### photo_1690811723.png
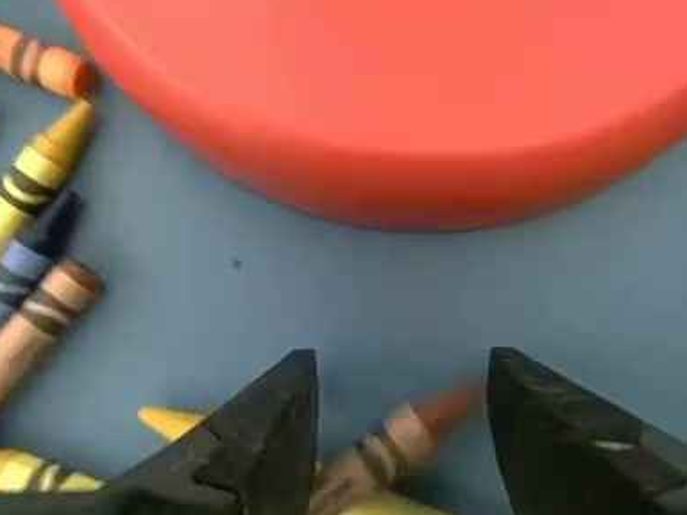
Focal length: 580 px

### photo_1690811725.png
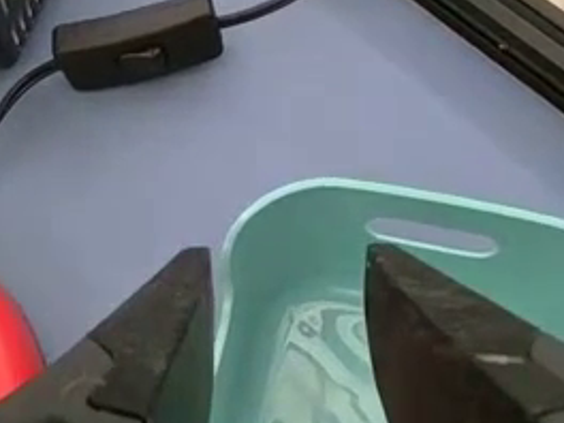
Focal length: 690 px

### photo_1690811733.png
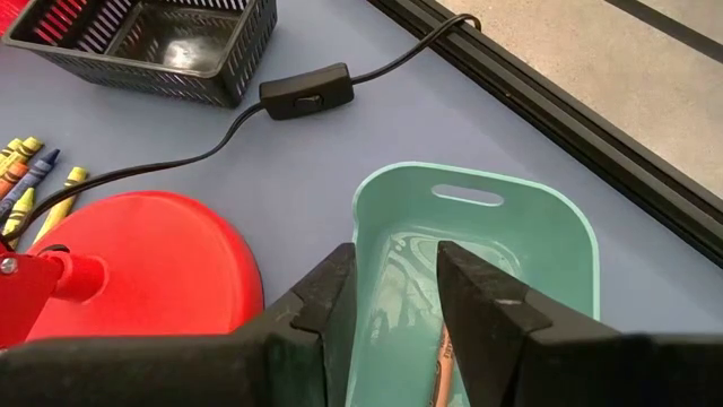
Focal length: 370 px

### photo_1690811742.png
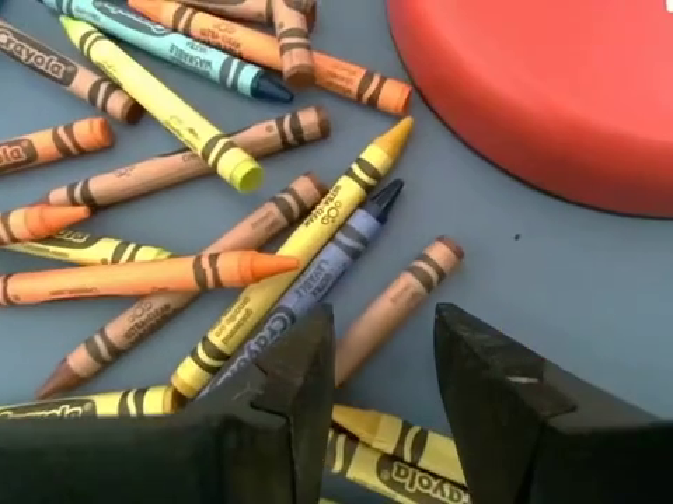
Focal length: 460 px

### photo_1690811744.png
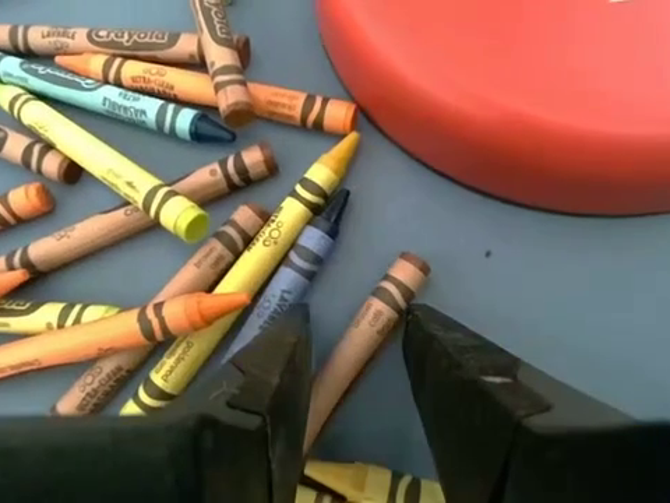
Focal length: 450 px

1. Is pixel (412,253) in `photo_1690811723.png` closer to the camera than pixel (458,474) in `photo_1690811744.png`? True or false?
False.
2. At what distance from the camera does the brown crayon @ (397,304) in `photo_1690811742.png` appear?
11.1 cm.
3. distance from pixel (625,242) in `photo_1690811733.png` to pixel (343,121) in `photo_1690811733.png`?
18.7 cm.
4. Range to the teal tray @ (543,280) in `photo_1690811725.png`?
19.1 cm.
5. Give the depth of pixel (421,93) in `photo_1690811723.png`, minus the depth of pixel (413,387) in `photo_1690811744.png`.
-2.0 cm.
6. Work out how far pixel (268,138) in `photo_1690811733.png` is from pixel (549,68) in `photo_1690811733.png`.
124.9 cm.
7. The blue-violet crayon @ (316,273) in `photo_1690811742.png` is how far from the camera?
11.5 cm.
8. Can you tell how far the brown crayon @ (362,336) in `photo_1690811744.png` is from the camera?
10.4 cm.
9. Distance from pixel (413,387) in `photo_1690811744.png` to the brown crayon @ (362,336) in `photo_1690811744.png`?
1.8 cm.
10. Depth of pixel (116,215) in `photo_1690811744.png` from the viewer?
11.5 cm.
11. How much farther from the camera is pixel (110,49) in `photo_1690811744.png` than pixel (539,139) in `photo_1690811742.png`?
2.5 cm.
